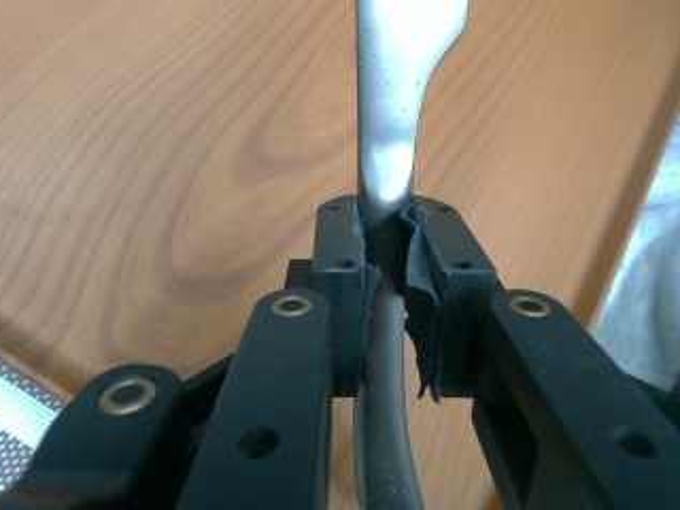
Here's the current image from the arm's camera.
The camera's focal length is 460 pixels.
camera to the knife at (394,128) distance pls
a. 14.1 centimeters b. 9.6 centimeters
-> b
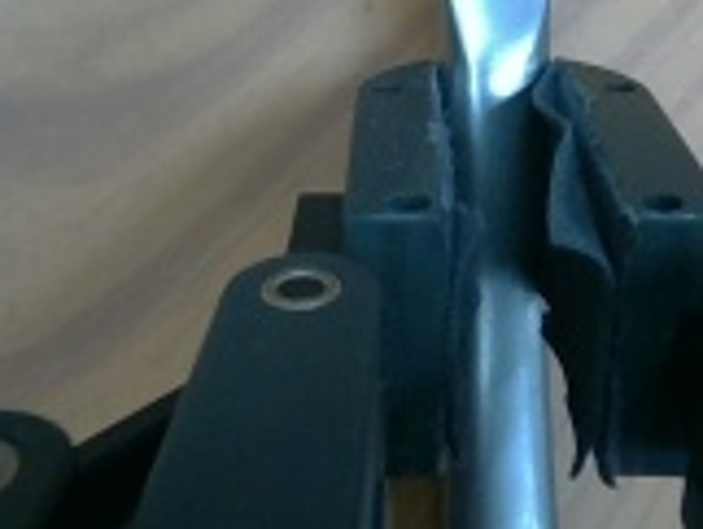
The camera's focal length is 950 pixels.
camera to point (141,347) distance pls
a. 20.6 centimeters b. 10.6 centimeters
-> b
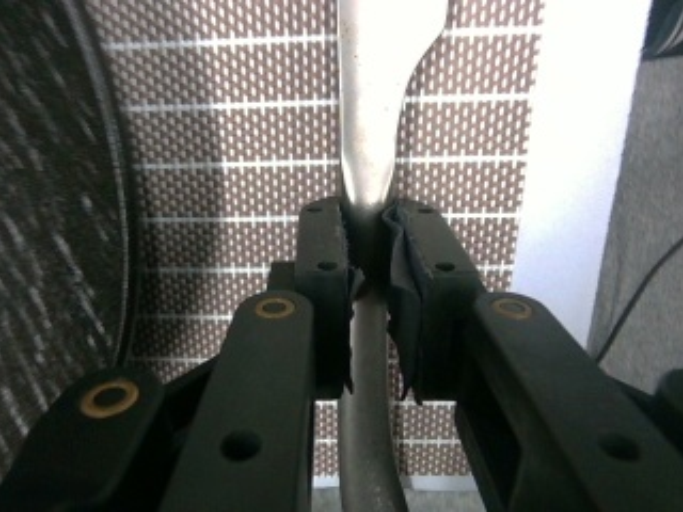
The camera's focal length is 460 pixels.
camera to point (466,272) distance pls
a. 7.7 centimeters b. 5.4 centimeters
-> a
